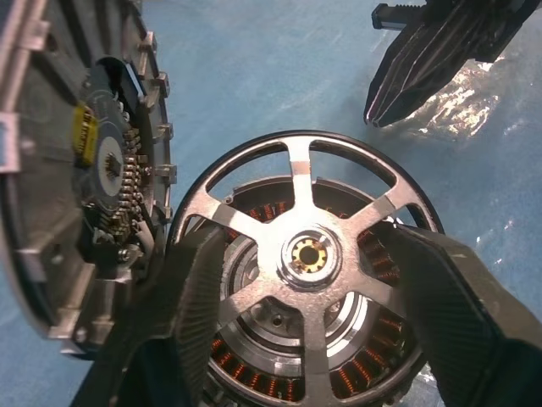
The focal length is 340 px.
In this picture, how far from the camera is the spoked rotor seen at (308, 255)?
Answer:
96 mm.
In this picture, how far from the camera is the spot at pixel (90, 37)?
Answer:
73 mm.
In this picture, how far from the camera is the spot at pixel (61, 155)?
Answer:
63 mm.
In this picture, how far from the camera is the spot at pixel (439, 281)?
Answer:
72 mm.
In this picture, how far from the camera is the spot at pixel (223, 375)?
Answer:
93 mm.
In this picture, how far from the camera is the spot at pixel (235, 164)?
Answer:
118 mm.
